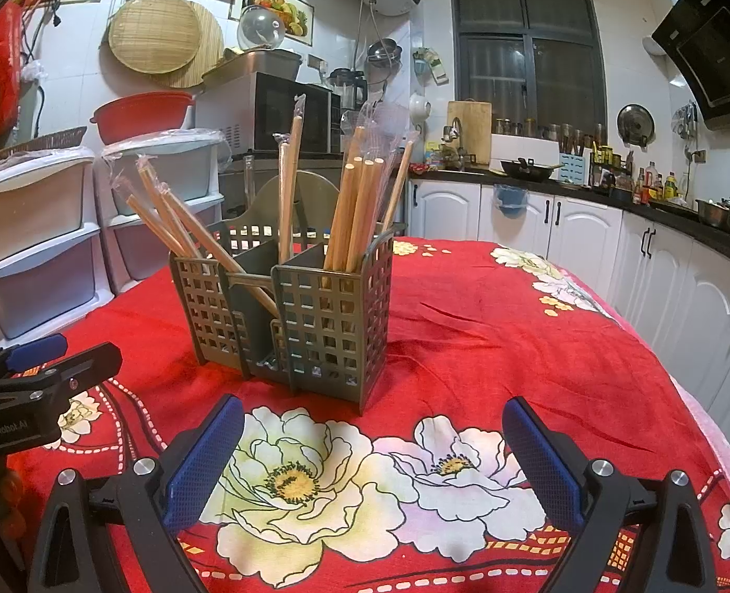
So which is further, the red floral tablecloth @ x=481, y=344 or pixel x=620, y=292?
Pixel x=620, y=292.
So which is further, pixel x=424, y=474 or pixel x=493, y=348?
Pixel x=493, y=348.
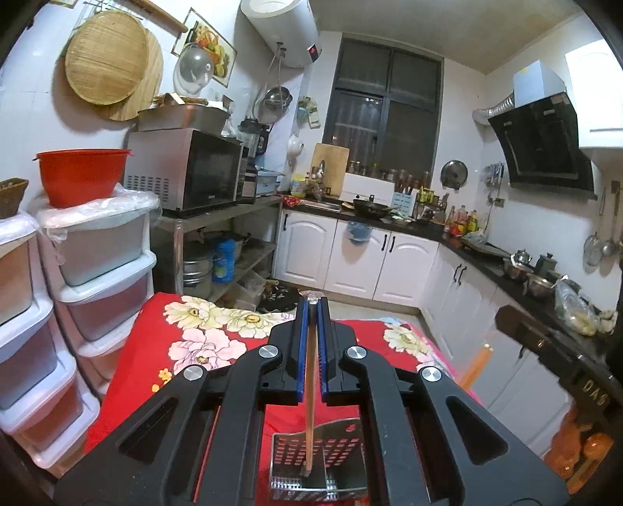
So which is further, the perforated metal utensil holder @ x=343, y=440 or the red floral cloth @ x=155, y=373?
The red floral cloth.
So which is further, pixel x=217, y=105 or pixel x=493, y=127?
Pixel x=493, y=127.
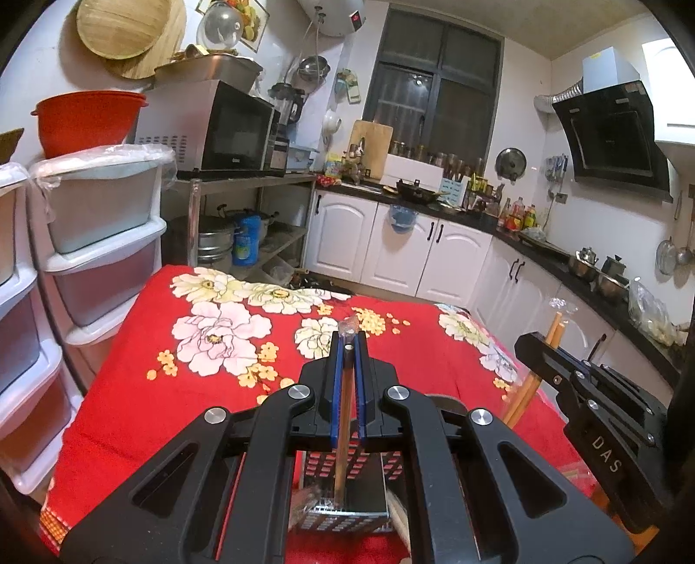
So which is further, the red floral cloth @ x=143, y=391 or pixel x=360, y=66?
Pixel x=360, y=66.
So which is further, pixel x=463, y=210 or pixel x=215, y=195?
Pixel x=463, y=210.
